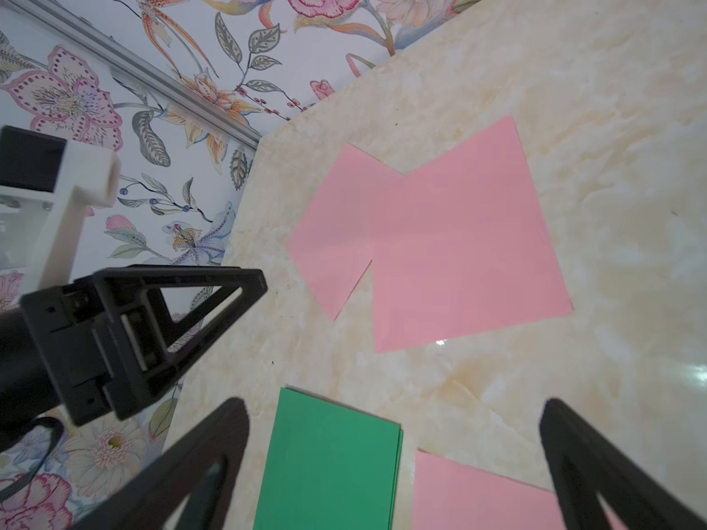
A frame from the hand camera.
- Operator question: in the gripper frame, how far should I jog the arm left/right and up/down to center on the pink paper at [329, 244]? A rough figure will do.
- You'd move 9 centimeters left and 10 centimeters down.
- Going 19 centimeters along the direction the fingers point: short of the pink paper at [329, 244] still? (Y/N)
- Y
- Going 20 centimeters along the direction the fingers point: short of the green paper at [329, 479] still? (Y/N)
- N
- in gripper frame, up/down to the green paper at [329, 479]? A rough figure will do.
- Looks like 24 centimeters down.
